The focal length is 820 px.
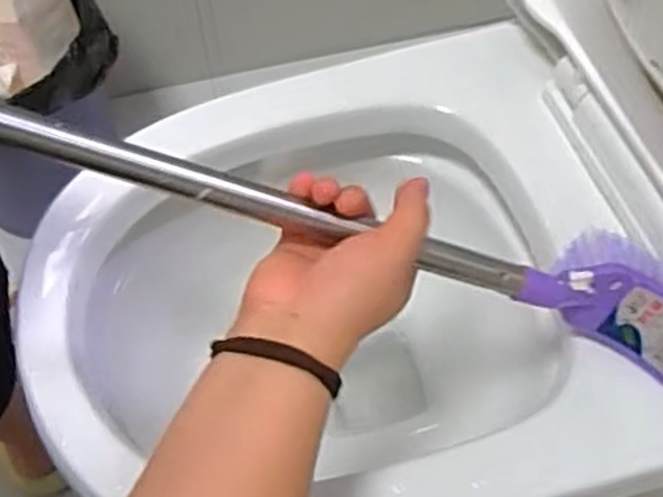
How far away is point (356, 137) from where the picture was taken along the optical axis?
0.652 meters

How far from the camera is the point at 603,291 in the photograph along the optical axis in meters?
0.486

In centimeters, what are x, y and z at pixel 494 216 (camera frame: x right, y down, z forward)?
(13.3, -2.6, 67.2)

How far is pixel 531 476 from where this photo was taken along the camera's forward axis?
1.574 feet

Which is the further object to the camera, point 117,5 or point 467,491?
point 117,5

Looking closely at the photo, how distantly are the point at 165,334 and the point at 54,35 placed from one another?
1.325 feet

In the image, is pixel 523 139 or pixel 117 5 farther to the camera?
pixel 117 5

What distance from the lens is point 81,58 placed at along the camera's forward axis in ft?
2.789

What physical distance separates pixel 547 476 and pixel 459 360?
24.1 cm

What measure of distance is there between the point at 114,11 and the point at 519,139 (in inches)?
23.16

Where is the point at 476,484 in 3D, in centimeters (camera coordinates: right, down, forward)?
(8.4, 13.7, 47.5)

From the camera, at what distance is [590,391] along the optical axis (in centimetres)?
51.5

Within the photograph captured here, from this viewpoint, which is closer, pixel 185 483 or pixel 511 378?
pixel 185 483

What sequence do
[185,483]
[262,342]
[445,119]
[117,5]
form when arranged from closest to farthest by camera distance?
1. [185,483]
2. [262,342]
3. [445,119]
4. [117,5]

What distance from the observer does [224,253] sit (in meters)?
0.703

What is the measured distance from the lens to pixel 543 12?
598 millimetres

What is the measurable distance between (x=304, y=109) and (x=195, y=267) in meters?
0.164

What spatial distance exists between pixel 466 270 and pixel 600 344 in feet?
0.418

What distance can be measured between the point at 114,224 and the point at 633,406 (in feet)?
1.194

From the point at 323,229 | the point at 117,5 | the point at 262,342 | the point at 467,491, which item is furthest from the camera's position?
the point at 117,5

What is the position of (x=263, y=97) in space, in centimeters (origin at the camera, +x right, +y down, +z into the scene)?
(-5.4, -11.8, 64.8)

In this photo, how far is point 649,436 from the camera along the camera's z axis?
1.667ft

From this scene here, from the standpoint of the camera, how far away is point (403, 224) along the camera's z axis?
426 millimetres
